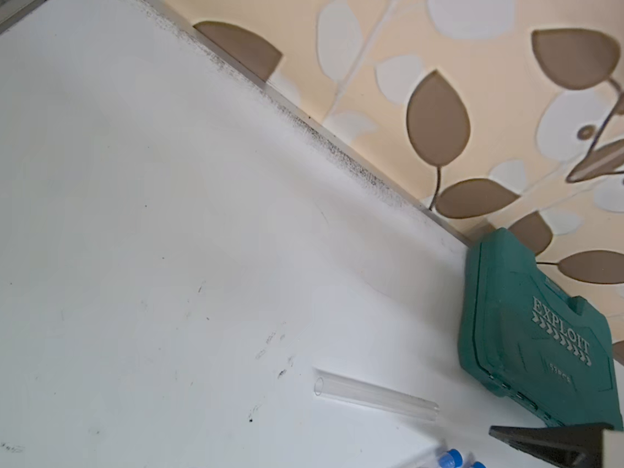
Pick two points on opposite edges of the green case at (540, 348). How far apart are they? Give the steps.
True span ≈ 25.7 cm
Endpoints: (465, 281), (622, 421)
Apparent span = √((622 − 465)² + (421 − 281)²) = 210 px
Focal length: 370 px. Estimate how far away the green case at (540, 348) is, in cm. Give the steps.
Distance = focal length × true span / apparent span = 370 × 25.7 / 210 = 45.3 cm
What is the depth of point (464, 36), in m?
0.360
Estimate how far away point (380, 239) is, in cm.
43.5
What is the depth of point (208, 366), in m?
0.289
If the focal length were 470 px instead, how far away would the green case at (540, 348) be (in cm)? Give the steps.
Distance = focal length × true span / apparent span = 470 × 25.7 / 210 = 57.5 cm
